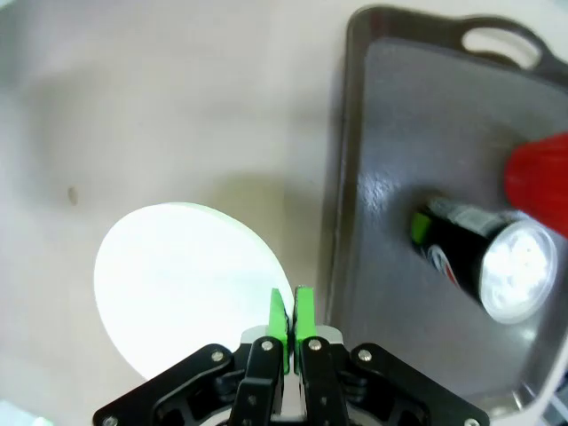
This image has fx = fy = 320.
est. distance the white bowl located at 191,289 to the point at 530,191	23.9 cm.
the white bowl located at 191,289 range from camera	15.3 cm.
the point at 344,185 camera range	23.9 cm.
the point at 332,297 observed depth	25.4 cm.
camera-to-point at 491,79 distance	21.7 cm.
